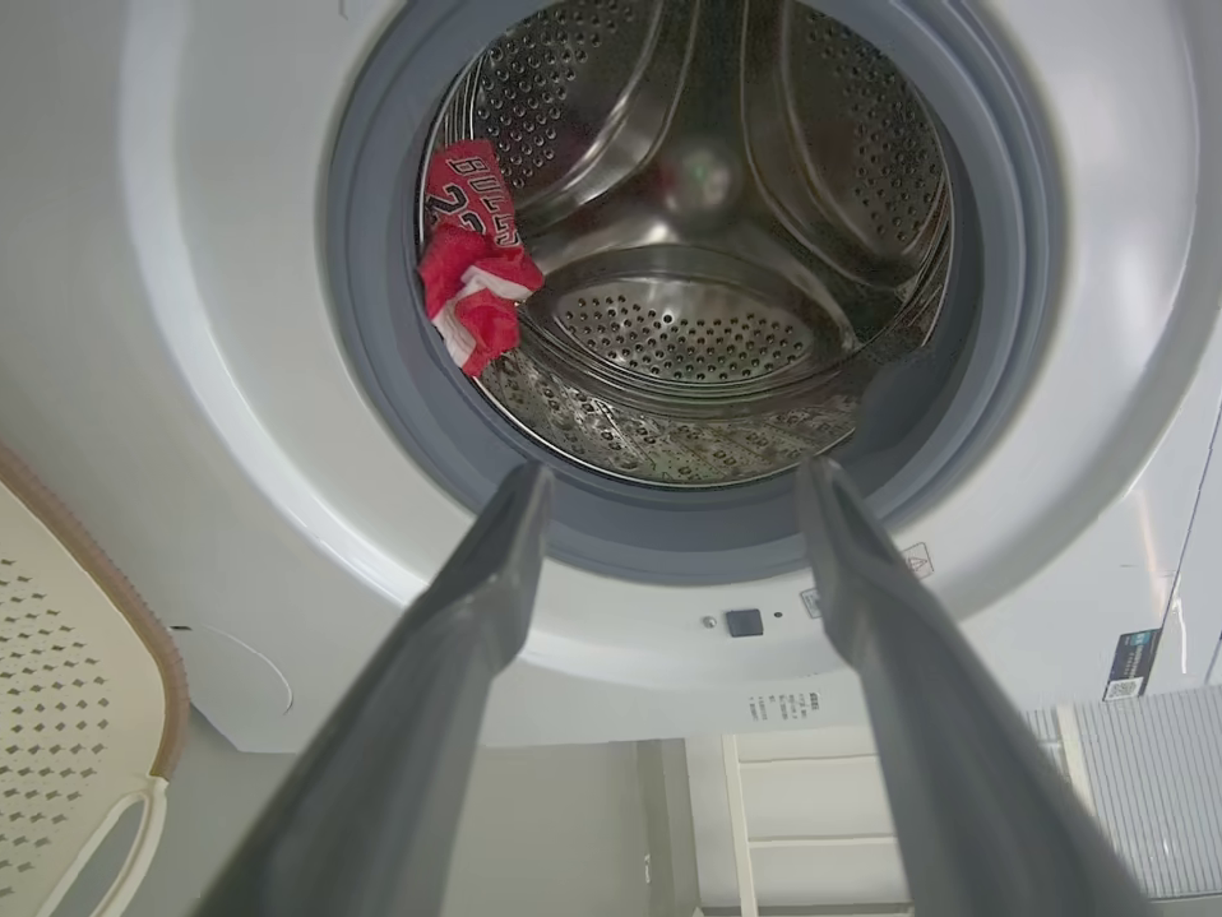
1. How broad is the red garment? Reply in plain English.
Somewhere near 2.5 in.
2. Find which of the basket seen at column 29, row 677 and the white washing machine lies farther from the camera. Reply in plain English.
The basket is further.
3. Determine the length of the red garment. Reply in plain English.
I make the red garment about 4.8 in.
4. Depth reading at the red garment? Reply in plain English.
Somewhere near 15.6 in.
